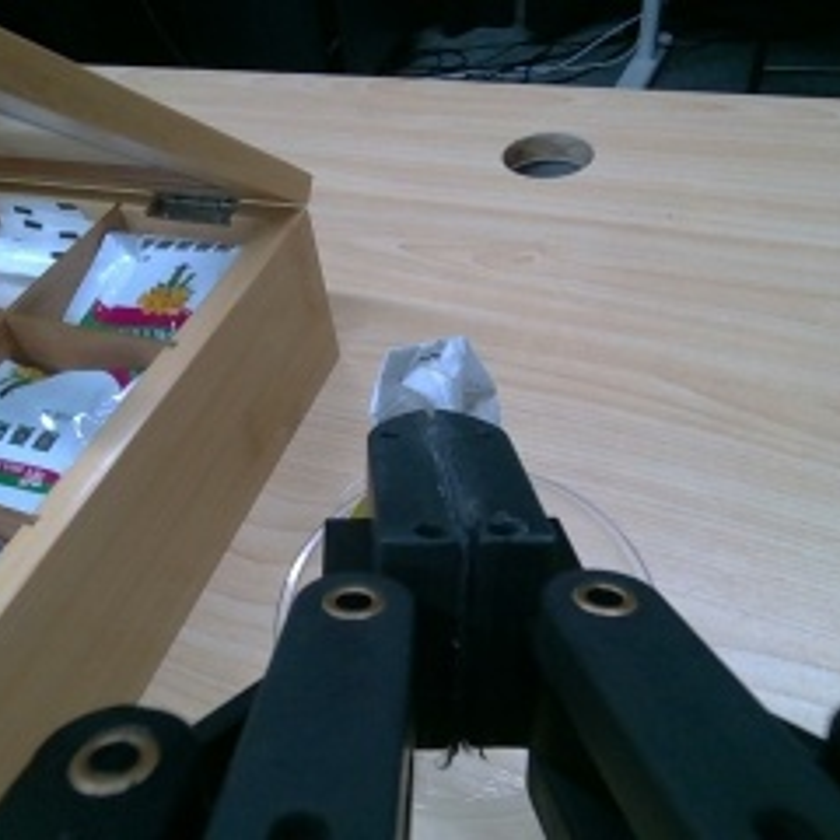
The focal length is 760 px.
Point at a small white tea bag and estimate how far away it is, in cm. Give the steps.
Pixel: (432, 376)
Opposite edges: (379, 381), (491, 381)
Span in pixels = 491 − 379 = 112 px
Actual span ≈ 2.5 cm
Distance = focal length × actual span ÷ span in pixels = 760 × 2.5 ÷ 112 = 17.0 cm
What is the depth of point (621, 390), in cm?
29.7
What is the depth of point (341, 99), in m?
0.508
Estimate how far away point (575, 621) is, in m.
0.068
